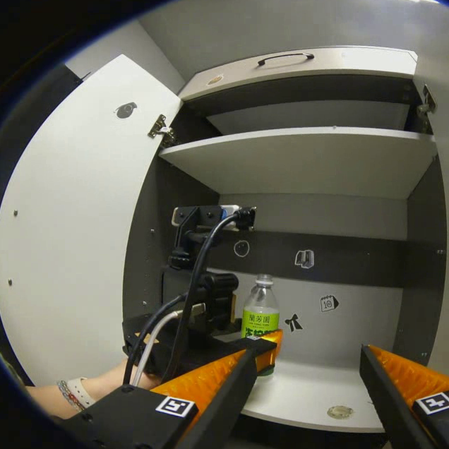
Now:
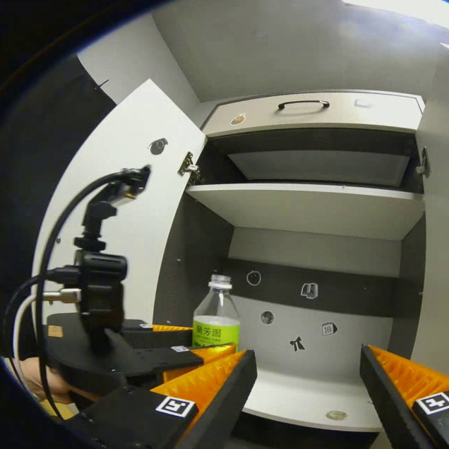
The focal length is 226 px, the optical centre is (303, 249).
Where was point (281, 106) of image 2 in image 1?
[261, 62]
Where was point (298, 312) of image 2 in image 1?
[292, 285]
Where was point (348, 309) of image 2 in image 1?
[350, 279]
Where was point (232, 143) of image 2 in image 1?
[210, 104]
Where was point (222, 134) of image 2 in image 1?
[198, 95]
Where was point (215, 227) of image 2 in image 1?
[195, 194]
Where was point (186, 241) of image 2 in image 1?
[160, 210]
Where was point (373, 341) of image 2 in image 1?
[379, 319]
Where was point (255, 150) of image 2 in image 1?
[235, 109]
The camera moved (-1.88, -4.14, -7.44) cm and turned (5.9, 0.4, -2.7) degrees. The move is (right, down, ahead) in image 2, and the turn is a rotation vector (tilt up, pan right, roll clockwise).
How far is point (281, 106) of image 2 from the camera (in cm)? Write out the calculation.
Match in image 1: (261, 62)
Lens distortion: too large to triangulate
Estimated depth ≈ 40.9 cm
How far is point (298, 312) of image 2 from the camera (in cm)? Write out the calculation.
Match in image 1: (292, 285)
Lens distortion: too large to triangulate
Estimated depth ≈ 56.2 cm
